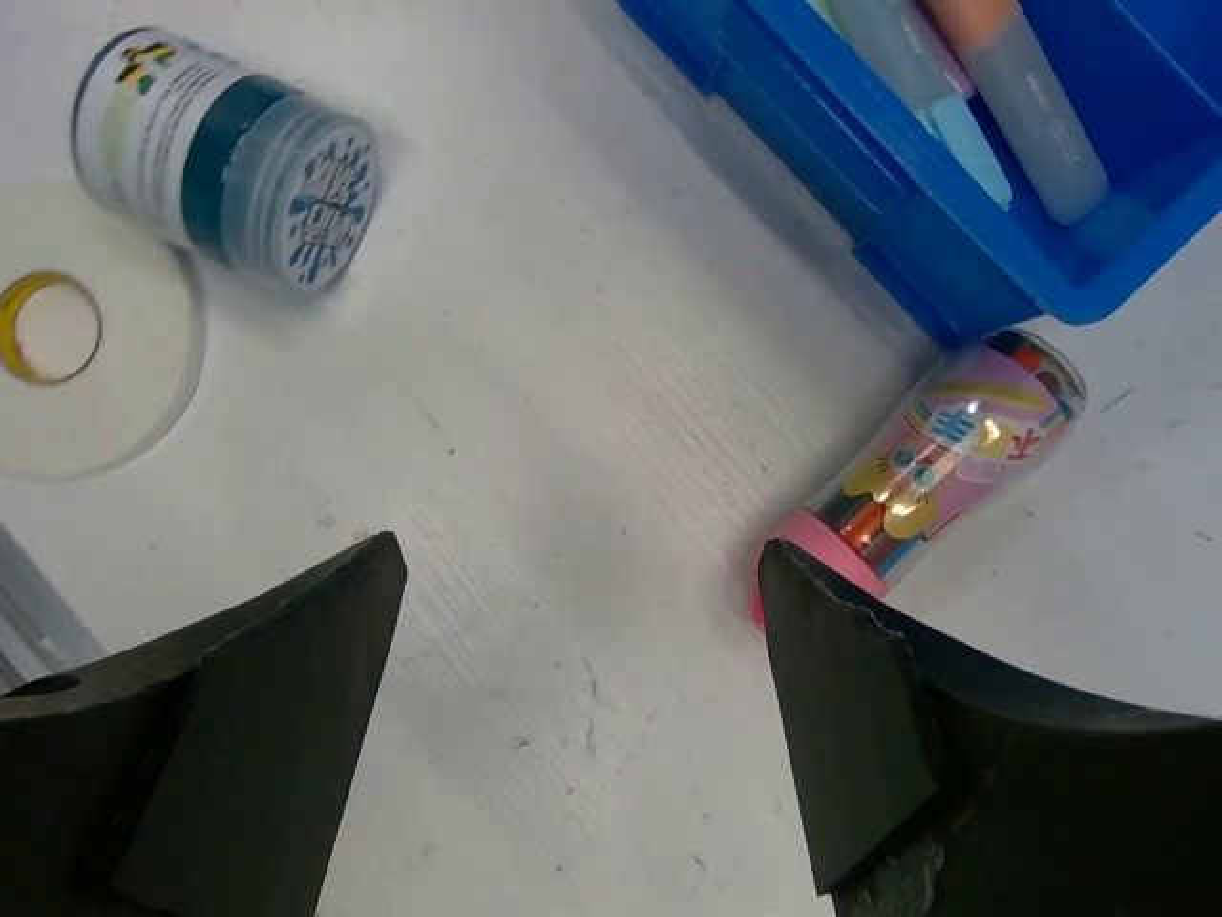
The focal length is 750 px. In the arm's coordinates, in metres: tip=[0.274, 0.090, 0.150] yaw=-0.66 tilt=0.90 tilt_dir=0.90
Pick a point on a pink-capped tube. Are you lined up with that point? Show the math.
Pink-capped tube: pixel (946, 469)
Going straight down, the gripper lands at: (590, 517)
Gap right in the image ≈ 0.116 m
Gap up in the image ≈ 0.020 m
Image right, in the arm's axes = (cos(yaw), sin(yaw)) = (cos(-0.66), sin(-0.66)) = (0.790, -0.613)
Image up, in the arm's axes = (-sin(yaw), cos(yaw)) = (0.613, 0.790)
Move = gap right × image right + gap up × image up = 0.116 × (0.790, -0.613) + 0.020 × (0.613, 0.790) = (0.104, -0.055) m
New position = tip + move = (0.274, 0.090) + (0.104, -0.055) = (0.378, 0.035) m
Distance to move = √(0.104² + (-0.055)²) = 0.118 m
Lined up (within 0.02 m)? 0.118 ≥ 0.02, so no
